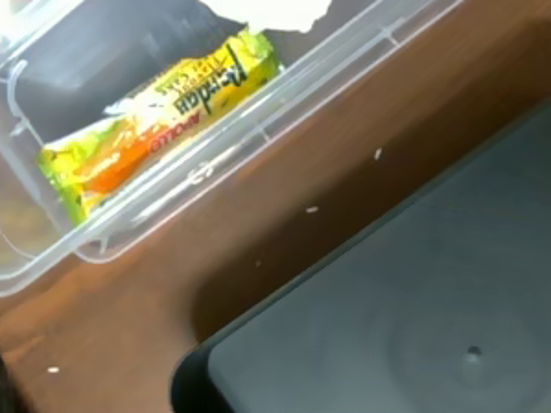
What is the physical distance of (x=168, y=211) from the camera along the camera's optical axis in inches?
13.05

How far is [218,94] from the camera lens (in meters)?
0.307

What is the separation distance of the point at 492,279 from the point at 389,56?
5.08 inches

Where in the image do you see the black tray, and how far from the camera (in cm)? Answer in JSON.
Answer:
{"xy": [498, 312], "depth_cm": 31.3}

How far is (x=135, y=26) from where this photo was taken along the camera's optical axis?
0.326 m

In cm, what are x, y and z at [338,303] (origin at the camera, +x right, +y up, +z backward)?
(3.4, -5.2, -32.3)

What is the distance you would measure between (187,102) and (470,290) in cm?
17.7

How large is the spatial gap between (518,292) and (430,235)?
55 mm

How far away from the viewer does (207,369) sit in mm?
333

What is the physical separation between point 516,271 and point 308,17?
0.169 m

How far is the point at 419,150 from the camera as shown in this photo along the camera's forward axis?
31.3cm

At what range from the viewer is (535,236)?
12.12 inches

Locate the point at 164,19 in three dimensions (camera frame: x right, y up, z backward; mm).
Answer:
(-60, 102, -323)

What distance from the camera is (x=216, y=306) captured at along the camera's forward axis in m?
0.332

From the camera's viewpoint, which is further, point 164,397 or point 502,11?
point 164,397

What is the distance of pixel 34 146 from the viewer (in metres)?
0.337
